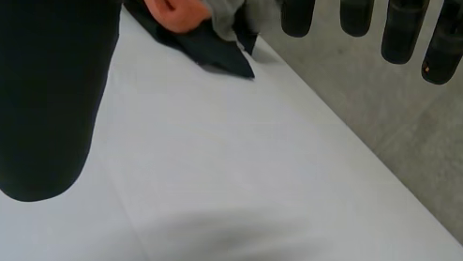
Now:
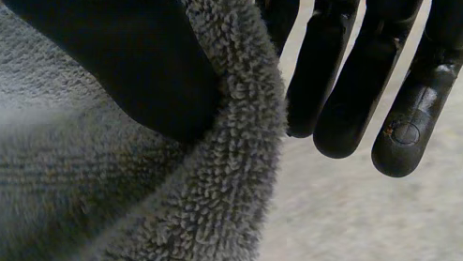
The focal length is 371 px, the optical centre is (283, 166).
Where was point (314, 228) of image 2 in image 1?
out of view
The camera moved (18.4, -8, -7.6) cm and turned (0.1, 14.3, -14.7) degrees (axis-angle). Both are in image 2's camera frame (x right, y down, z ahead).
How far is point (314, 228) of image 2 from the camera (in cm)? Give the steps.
Match in image 1: out of view, so can't triangulate
Depth by eye ≈ 70.3 cm
